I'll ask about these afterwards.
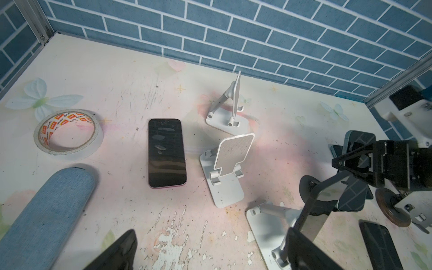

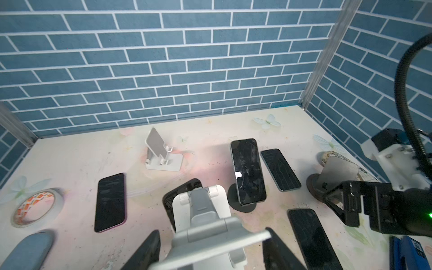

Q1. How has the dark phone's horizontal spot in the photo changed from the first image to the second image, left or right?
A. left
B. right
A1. B

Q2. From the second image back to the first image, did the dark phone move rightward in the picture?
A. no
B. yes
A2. A

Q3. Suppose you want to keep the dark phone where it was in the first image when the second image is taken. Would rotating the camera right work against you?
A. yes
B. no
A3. B

